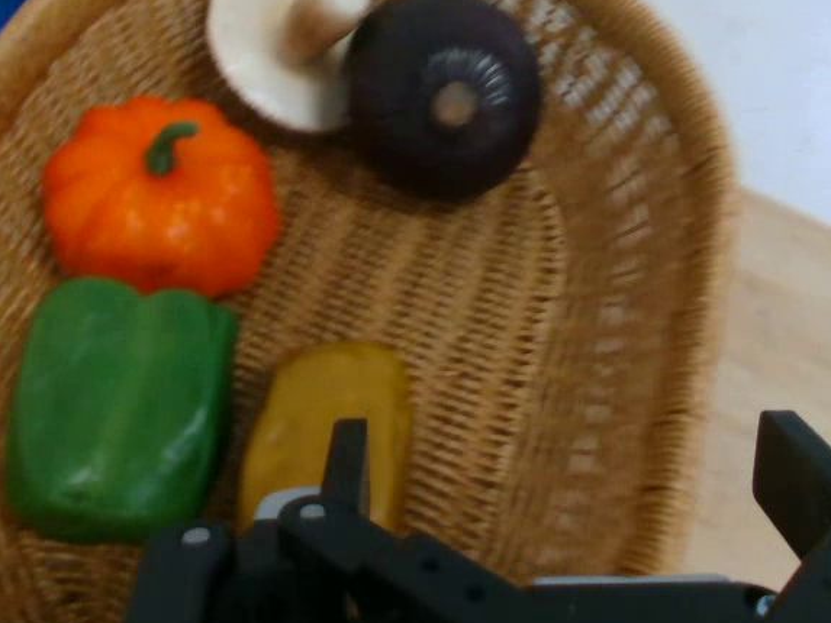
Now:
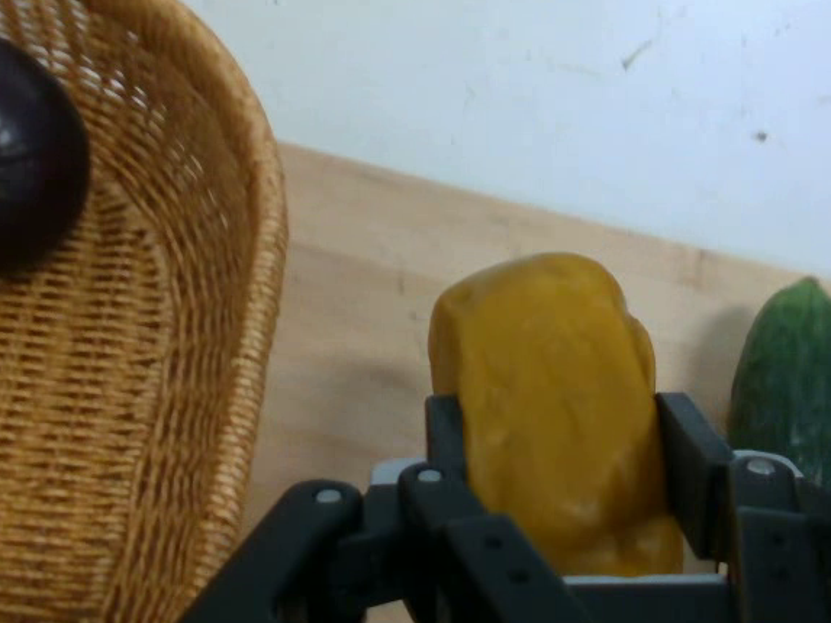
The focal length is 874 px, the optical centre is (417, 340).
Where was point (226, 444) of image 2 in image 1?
[702, 356]
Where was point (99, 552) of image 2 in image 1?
[503, 440]
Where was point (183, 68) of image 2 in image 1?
[636, 62]
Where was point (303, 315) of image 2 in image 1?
hidden
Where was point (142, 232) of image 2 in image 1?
[544, 193]
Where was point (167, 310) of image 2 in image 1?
[562, 260]
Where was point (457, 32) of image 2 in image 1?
[801, 86]
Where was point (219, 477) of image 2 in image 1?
[697, 380]
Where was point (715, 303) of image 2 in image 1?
out of view
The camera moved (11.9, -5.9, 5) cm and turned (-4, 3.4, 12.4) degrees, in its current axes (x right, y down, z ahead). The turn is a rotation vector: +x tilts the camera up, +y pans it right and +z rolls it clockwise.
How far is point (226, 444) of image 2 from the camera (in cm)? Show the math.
Match in image 1: (702, 356)
Lens distortion: small
Corrected for the turn = (702, 356) rotated by (4, -3.4, -12.4) degrees = (637, 240)
Parallax in x = 637 − 226 = 411 px
Pixels from centre = 637 − 417 = 220 px
Depth = (focal length × move right − pixels from centre × move ahead) / parallax = (874 × 11.9 − 220 × 5) / 411 = (10400.6 − 1100) / 411 = 9300.6 / 411 = 22.6 cm
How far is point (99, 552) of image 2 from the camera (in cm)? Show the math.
Match in image 1: (503, 440)
Lens distortion: small
Corrected for the turn = (503, 440) rotated by (4, -3.4, -12.4) degrees = (464, 364)
Parallax in x = 464 − 99 = 365 px
Pixels from centre = 464 − 417 = 47 px
Depth = (focal length × move right − pixels from centre × move ahead) / parallax = (874 × 11.9 − 47 × 5) / 365 = (10400.6 − 235) / 365 = 10165.6 / 365 = 27.9 cm
